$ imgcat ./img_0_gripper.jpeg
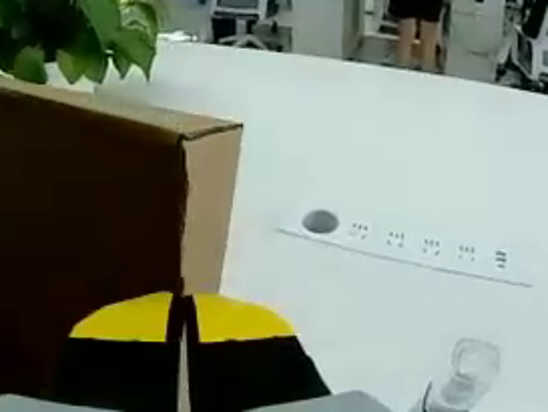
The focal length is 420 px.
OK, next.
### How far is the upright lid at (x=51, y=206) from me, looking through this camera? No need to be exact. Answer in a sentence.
The depth at the upright lid at (x=51, y=206) is 7 inches.

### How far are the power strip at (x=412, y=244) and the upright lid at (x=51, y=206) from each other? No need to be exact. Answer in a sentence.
The distance of the power strip at (x=412, y=244) from the upright lid at (x=51, y=206) is about 15 inches.

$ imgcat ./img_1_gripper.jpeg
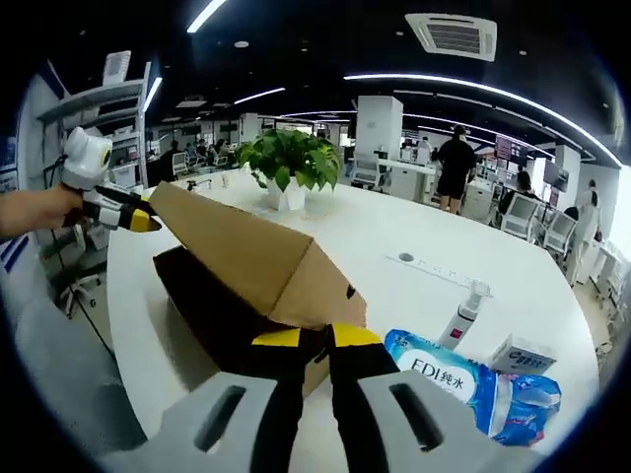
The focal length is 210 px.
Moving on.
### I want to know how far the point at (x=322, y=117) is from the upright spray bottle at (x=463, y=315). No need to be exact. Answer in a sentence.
The direct distance between the point at (x=322, y=117) and the upright spray bottle at (x=463, y=315) works out to 259 inches.

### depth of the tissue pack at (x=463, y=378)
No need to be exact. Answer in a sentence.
The camera sees the tissue pack at (x=463, y=378) at a depth of 6 inches.

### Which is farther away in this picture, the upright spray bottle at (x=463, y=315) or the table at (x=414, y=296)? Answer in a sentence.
Between the upright spray bottle at (x=463, y=315) and the table at (x=414, y=296), the more distant from the lens is the table.

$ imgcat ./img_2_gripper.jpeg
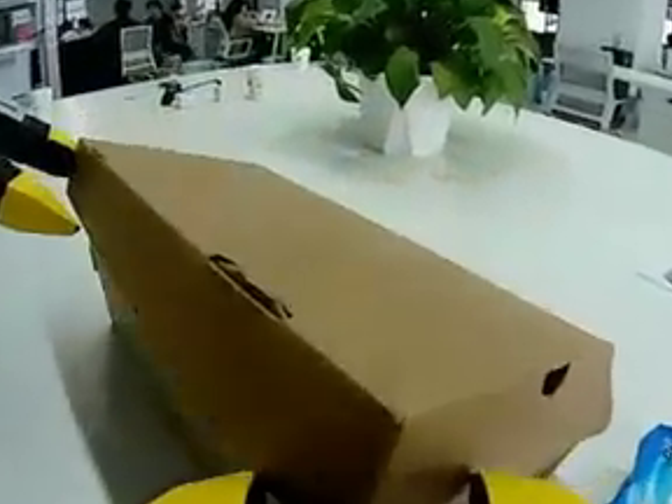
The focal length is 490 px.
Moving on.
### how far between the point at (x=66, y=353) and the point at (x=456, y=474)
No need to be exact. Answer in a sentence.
Going straight from the point at (x=66, y=353) to the point at (x=456, y=474) covers 12 inches.

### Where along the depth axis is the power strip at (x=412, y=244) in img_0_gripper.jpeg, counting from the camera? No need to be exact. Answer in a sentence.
The estimated depth of the power strip at (x=412, y=244) in img_0_gripper.jpeg from the camera is 17 inches.

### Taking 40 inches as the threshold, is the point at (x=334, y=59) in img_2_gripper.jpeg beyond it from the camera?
no

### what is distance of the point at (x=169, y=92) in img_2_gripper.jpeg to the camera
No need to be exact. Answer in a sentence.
The estimated depth of the point at (x=169, y=92) in img_2_gripper.jpeg from the camera is 47 inches.

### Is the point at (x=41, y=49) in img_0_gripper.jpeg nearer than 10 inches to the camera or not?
no

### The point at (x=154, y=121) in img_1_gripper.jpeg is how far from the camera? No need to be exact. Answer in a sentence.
The distance from the camera to the point at (x=154, y=121) in img_1_gripper.jpeg is 165 inches.

